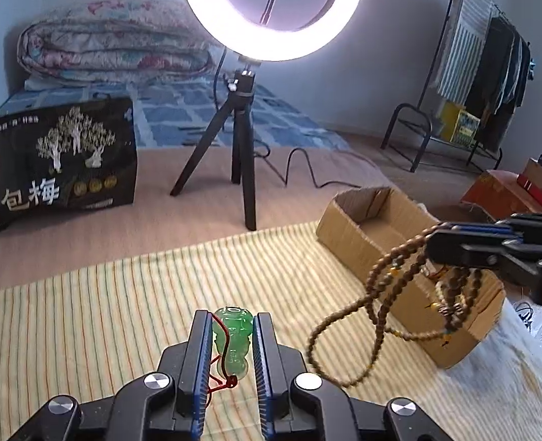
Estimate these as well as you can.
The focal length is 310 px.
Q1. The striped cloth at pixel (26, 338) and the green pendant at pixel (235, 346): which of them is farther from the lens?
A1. The striped cloth is the more distant one.

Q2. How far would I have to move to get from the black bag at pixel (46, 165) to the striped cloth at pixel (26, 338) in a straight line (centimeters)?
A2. It comes to 20 cm.

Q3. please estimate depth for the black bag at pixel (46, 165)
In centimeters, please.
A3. Close to 29 cm.

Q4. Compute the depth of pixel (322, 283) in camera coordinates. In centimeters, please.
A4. 36 cm, roughly.

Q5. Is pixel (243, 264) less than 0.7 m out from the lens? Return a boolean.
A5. true

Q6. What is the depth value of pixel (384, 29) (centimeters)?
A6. The depth is 174 cm.

